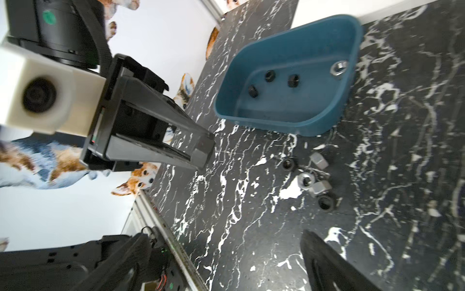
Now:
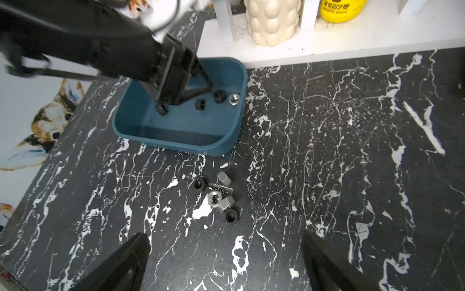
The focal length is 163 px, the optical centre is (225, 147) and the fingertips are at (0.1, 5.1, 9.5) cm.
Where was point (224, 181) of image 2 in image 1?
[319, 163]
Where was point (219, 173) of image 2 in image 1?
[313, 154]
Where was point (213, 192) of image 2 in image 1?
[304, 174]
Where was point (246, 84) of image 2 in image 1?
[358, 46]
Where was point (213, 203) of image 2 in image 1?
[303, 186]
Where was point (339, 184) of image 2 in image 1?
out of view
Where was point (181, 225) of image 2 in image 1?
[267, 201]
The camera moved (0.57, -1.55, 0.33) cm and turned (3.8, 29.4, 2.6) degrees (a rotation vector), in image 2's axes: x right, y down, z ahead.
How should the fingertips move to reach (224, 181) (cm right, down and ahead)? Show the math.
Same point in image 1: (319, 163)
Lens distortion: small, but non-square pixels can throw off triangulation
Estimated depth: about 25.2 cm
Right of the camera: about -0.2 cm
Down from the camera: about 4.8 cm
From the fingertips = (right, down, depth) - fingertips = (-0.2, 4.8, 25.2) - (0.1, 5.1, 9.5) = (-0.3, -0.3, 15.7) cm
Between the fingers? no
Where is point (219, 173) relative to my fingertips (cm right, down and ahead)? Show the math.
Same point in image 1: (313, 154)
Lens distortion: small, but non-square pixels can throw off triangulation
Estimated depth: about 25.7 cm
Right of the camera: about -1.0 cm
Down from the camera: about 3.8 cm
From the fingertips = (right, down, depth) - fingertips = (-1.0, 3.8, 25.7) - (0.1, 5.1, 9.5) = (-1.1, -1.3, 16.2) cm
Between the fingers? no
